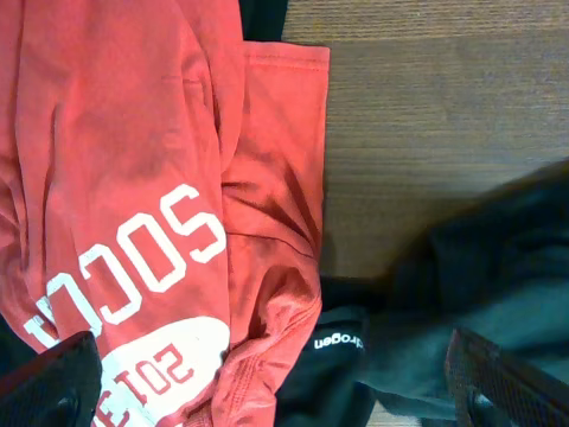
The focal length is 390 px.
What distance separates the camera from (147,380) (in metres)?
0.26

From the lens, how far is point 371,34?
251 millimetres

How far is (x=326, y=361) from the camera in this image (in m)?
0.28

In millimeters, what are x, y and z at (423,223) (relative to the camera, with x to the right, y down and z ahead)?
(97, 7, 271)

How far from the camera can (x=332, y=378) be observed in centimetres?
28.5

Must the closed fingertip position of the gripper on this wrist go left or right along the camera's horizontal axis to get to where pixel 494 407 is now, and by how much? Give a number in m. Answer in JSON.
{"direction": "right", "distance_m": 0.046}

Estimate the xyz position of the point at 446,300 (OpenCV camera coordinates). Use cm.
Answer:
(10.5, 5.6, 25.1)

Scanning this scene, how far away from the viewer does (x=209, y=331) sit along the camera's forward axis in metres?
0.26

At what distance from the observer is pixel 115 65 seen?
22.9 cm

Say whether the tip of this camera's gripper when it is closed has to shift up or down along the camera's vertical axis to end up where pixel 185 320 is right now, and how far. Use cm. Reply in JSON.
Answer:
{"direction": "down", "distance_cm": 3.7}

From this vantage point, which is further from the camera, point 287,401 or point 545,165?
point 287,401

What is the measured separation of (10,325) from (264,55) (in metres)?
0.24

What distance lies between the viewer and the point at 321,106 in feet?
0.84

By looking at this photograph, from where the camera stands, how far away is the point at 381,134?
26.2 cm

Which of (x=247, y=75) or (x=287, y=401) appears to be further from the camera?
(x=287, y=401)

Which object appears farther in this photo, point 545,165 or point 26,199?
point 545,165

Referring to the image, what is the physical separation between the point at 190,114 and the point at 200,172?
1.40 inches

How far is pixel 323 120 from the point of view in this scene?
258 mm

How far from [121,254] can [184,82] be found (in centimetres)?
11.6

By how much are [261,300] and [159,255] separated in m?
0.07

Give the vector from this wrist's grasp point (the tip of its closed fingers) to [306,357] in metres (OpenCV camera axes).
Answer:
(0.019, 0.071, 0.186)

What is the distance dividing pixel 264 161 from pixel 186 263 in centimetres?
8.4

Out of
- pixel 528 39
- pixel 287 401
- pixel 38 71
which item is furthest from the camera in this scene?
pixel 287 401

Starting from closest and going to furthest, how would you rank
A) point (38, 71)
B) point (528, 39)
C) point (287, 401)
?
point (38, 71), point (528, 39), point (287, 401)

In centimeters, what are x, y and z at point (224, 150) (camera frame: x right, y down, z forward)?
(-3.8, -4.0, 24.4)

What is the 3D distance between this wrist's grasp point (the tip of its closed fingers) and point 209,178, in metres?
0.16

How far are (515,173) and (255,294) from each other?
0.20 metres
